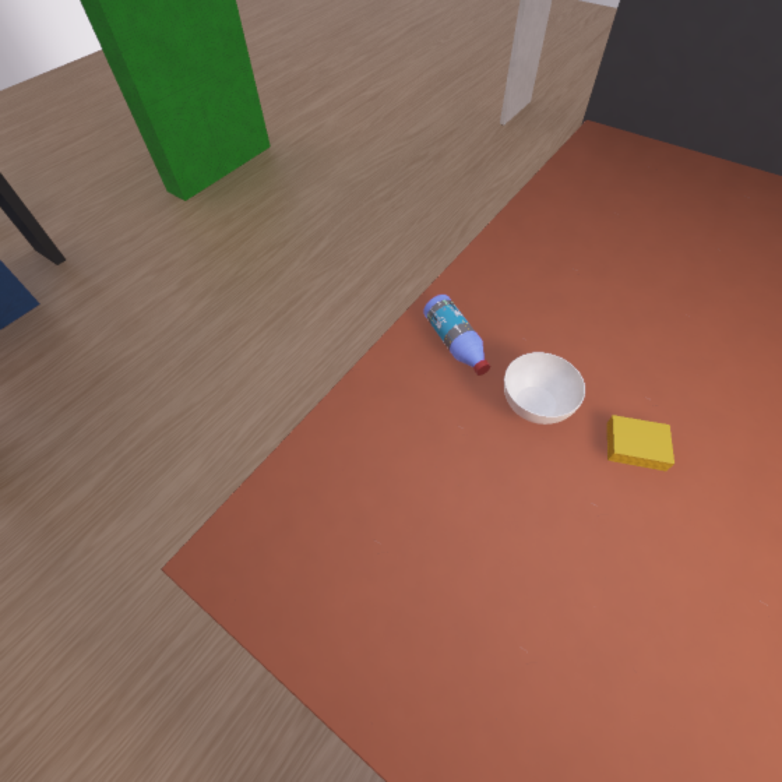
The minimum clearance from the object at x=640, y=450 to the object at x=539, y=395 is 6.5cm.
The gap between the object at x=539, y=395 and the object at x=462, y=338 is 3.9cm.
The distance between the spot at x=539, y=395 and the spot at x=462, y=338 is 17.9cm.
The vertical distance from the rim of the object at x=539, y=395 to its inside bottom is 6.3cm.
